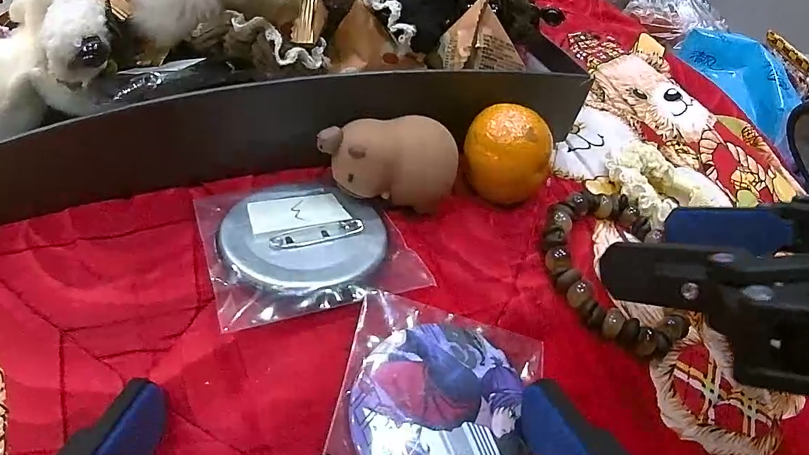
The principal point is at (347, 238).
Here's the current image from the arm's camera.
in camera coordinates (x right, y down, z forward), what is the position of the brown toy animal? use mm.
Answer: (20, -30, 137)
